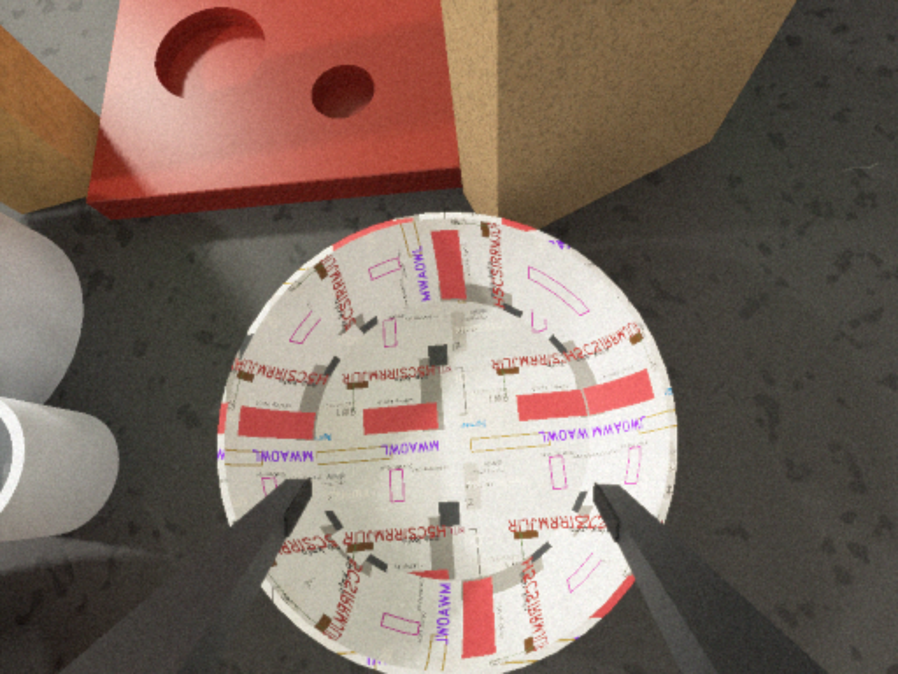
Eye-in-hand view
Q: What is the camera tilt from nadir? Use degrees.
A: roughly 17 deg
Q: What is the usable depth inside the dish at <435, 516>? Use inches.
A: roughly 1.4 inches
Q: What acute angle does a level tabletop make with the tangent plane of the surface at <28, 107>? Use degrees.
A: roughly 90 deg
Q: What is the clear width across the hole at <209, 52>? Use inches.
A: roughly 2.1 inches
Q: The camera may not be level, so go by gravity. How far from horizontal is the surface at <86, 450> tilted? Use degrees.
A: roughly 89 deg
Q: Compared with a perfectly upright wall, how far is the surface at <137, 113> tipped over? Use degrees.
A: roughly 90 deg
